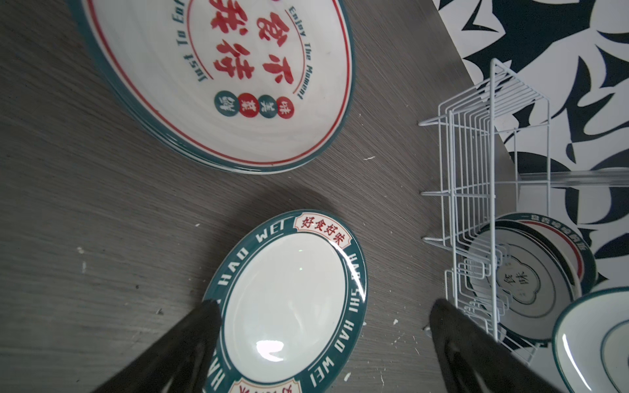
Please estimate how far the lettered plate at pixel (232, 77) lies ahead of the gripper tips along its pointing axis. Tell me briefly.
12.4cm along the approach axis.
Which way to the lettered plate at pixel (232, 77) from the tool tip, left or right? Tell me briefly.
Left, as far as I can tell.
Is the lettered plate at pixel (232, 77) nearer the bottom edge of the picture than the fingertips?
No.
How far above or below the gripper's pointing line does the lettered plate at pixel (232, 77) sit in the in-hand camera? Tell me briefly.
Moving 8.4cm up aligns it.
